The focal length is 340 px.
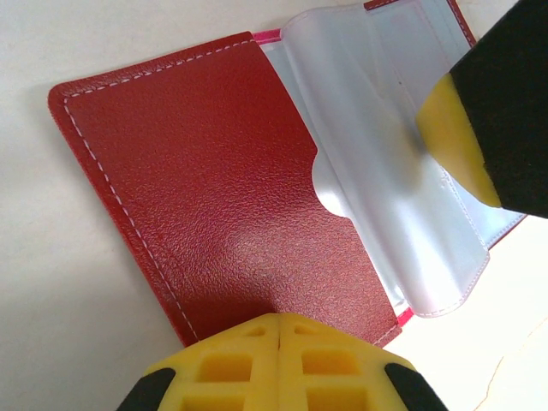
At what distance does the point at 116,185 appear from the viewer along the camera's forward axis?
0.274 feet

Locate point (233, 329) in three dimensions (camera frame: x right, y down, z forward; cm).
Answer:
(-1.0, 3.0, 8.0)

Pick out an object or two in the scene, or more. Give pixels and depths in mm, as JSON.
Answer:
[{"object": "holder", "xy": [205, 188], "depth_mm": 91}]

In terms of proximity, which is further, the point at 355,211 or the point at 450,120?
the point at 355,211

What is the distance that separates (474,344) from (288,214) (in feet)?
0.292

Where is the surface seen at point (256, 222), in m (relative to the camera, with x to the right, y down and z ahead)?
(-0.005, 0.005, 0.095)

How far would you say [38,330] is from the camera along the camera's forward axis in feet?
0.250

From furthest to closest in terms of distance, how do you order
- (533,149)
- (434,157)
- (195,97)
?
(434,157) → (195,97) → (533,149)

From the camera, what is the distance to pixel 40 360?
0.076 m

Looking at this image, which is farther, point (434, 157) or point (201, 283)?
point (434, 157)

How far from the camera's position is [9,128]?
80 millimetres

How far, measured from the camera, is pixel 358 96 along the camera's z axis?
0.361 ft

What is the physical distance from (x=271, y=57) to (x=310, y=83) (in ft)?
0.048

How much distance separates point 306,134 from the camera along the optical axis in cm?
10.5

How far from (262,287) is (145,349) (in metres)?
0.033

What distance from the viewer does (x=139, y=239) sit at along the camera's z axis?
0.274 ft

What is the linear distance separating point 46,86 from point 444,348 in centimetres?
14.7

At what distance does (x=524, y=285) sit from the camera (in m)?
0.138
